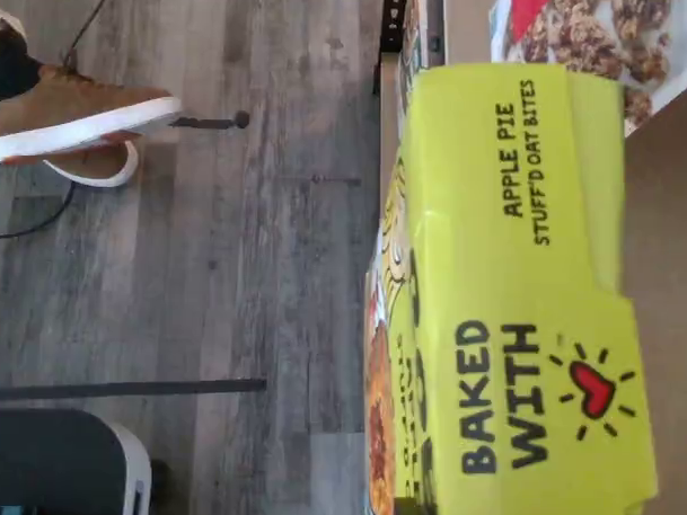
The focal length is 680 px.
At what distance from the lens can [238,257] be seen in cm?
112.0

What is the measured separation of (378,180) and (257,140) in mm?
225

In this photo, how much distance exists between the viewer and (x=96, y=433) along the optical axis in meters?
0.692

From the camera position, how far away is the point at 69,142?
3.388 feet

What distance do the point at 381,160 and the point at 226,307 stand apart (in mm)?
345

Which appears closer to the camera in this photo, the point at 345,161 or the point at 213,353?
the point at 213,353

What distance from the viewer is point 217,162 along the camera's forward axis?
1183 millimetres

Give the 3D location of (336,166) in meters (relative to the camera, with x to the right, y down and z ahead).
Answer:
(-0.012, -0.159, 1.184)

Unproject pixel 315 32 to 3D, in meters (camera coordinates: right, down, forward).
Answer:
(-0.053, -0.422, 1.286)

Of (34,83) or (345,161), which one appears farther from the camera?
(345,161)

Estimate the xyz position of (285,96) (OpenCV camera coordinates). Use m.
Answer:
(-0.104, -0.291, 1.233)

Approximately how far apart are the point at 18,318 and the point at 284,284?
418 mm

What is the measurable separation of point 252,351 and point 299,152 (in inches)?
14.19

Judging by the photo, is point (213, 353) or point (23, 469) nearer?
point (23, 469)

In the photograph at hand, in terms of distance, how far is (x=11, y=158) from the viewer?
1051 mm

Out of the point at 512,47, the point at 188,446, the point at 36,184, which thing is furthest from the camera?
the point at 36,184

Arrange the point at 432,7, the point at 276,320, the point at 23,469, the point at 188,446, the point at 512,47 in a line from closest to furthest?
the point at 512,47 → the point at 432,7 → the point at 23,469 → the point at 188,446 → the point at 276,320

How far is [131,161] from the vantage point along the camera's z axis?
1.141 metres

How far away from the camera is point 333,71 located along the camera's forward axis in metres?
1.254

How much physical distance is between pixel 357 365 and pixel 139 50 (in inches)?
27.89

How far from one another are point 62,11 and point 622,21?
1265 mm

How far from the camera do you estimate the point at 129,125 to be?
102.2 centimetres

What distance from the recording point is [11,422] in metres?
0.687
